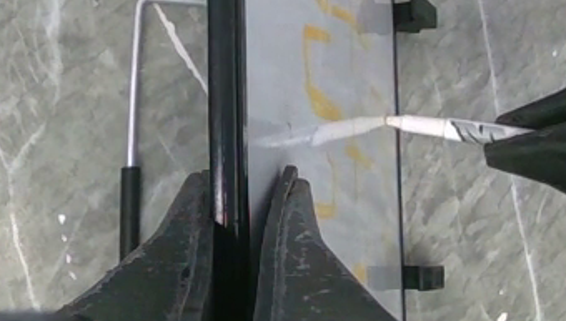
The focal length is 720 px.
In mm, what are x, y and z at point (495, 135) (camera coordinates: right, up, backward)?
(93, 11, -315)

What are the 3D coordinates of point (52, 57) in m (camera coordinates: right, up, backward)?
(-0.122, 0.055, -0.376)

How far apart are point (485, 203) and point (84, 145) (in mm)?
240

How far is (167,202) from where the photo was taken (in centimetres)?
38.9

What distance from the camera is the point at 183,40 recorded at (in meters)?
0.396

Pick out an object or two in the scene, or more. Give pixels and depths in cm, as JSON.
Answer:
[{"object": "Allen key", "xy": [134, 103], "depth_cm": 38.5}, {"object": "marker", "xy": [445, 128], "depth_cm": 32.9}]

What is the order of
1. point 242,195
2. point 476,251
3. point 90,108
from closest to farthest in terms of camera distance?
point 242,195
point 90,108
point 476,251

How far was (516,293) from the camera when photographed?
1.463 feet

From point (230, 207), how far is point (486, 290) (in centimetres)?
35.6

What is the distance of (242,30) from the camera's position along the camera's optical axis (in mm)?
125

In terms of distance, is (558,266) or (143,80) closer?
(143,80)

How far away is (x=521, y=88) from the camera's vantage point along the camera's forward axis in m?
0.455

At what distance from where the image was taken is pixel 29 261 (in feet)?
1.209

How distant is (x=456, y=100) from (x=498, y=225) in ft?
0.265

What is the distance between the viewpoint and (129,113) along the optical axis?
38.6 cm

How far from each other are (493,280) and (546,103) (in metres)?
0.175

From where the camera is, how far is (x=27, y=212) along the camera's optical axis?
36.9 centimetres

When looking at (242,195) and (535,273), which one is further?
(535,273)
